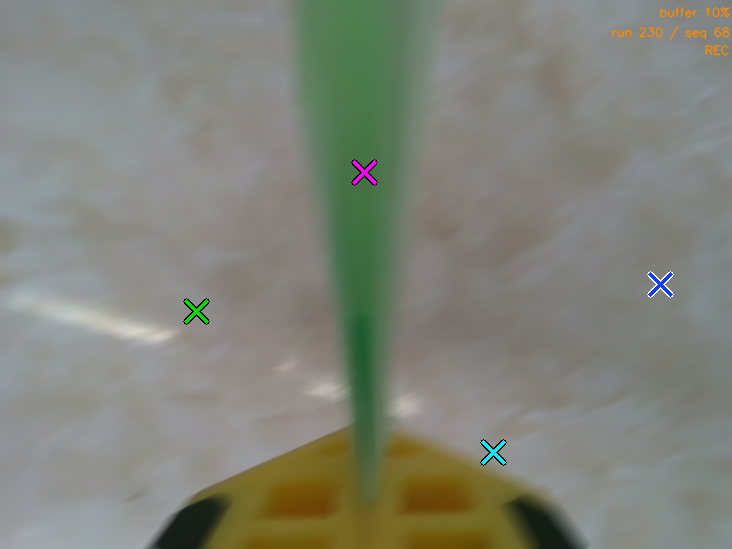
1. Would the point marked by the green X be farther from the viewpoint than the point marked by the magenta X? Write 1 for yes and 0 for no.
0
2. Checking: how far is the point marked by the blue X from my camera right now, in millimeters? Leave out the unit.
301
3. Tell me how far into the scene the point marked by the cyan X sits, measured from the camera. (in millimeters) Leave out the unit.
247
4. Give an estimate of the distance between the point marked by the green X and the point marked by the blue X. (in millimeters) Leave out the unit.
293
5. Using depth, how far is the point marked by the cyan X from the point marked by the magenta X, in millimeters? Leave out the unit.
169
